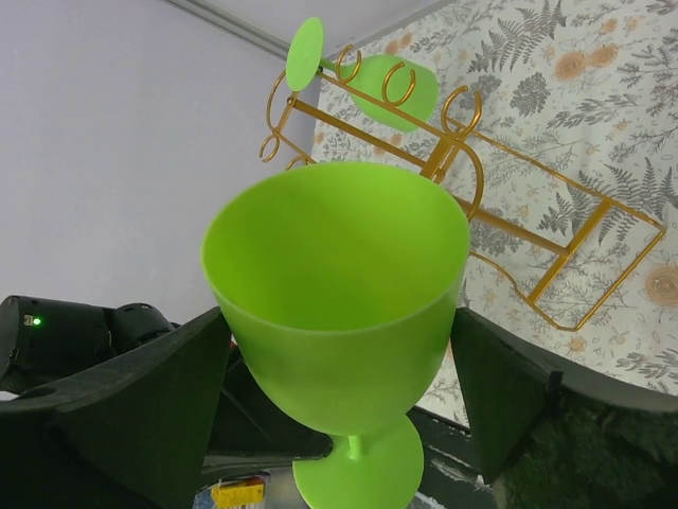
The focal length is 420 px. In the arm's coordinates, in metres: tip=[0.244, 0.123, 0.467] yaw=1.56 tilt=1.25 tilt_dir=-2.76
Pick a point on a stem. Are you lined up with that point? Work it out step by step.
Stem: pixel (352, 451)
Going straight down, the gripper lands at: (672, 330)
Error right in the image ≈ -0.069 m
Error up in the image ≈ -0.070 m
Image right, in the arm's axes = (cos(yaw), sin(yaw)) = (cos(1.56), sin(1.56)) = (0.011, 1.000)
Image up, in the arm's axes = (-sin(yaw), cos(yaw)) = (-1.000, 0.011)
Move = error right × image right + error up × image up = -0.069 × (0.011, 1.000) + (-0.070) × (-1.000, 0.011) = (0.069, -0.070) m
New position = tip + move = (0.244, 0.123) + (0.069, -0.070) = (0.313, 0.053) m
Length of the move = √(0.069² + (-0.070)²) = 0.098 m
Lined up (within 0.02 m)? 0.098 ≥ 0.02, so no
